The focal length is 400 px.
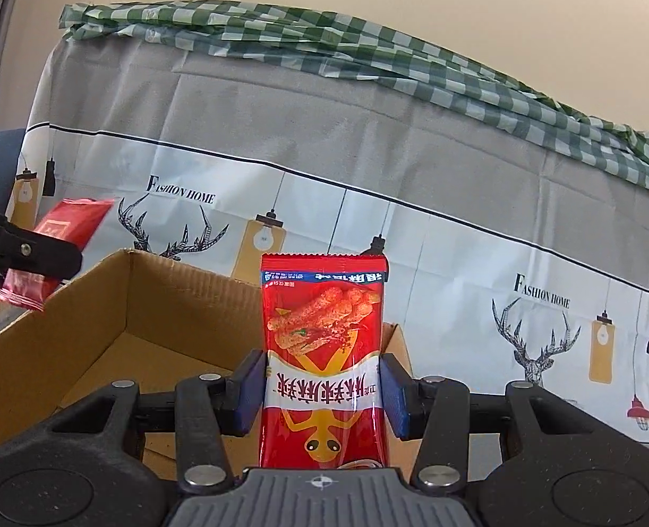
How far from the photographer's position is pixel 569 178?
0.602m

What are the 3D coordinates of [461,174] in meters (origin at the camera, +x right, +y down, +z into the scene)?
(0.218, -0.142, 0.596)

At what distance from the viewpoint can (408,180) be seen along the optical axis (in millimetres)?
594

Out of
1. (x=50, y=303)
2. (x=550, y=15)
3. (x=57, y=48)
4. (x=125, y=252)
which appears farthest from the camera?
(x=550, y=15)

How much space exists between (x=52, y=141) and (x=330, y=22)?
567mm

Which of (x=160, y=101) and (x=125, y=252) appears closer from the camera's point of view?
(x=125, y=252)

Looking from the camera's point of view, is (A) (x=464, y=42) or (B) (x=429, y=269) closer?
(B) (x=429, y=269)

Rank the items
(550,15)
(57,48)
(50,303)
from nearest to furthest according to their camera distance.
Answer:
(50,303) < (57,48) < (550,15)

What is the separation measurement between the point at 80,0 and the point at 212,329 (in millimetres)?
908

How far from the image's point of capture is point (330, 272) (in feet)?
0.562

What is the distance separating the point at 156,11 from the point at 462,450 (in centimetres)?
71.0

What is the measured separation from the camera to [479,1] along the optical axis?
2.147ft

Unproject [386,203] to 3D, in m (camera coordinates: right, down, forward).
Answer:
(0.094, -0.091, 0.596)

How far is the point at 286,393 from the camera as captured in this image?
0.442ft

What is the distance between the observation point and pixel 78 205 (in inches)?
7.55

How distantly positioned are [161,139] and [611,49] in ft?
3.225

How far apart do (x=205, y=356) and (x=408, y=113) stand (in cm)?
46.5

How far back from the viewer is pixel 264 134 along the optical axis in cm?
59.2

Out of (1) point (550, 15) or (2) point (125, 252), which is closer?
(2) point (125, 252)

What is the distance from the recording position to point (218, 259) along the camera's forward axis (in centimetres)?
58.6

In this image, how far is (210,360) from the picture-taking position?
395 mm

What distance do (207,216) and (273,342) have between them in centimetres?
46.8

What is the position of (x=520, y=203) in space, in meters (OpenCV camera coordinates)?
(0.326, -0.100, 0.599)
